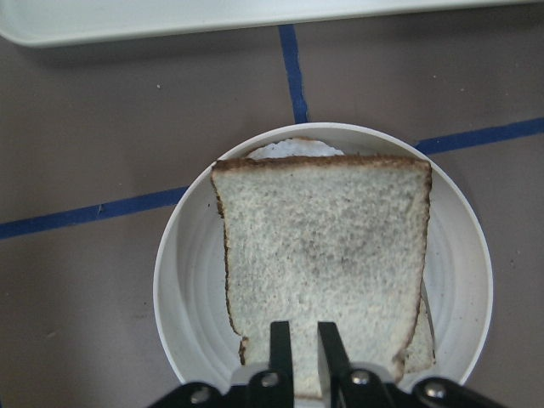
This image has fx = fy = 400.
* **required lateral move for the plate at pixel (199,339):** left
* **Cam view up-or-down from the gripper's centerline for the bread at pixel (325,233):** up
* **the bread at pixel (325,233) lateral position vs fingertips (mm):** right: 15
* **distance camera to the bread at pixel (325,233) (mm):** 205
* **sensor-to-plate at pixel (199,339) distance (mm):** 247
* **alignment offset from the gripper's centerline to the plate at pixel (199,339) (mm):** left: 59, down: 37
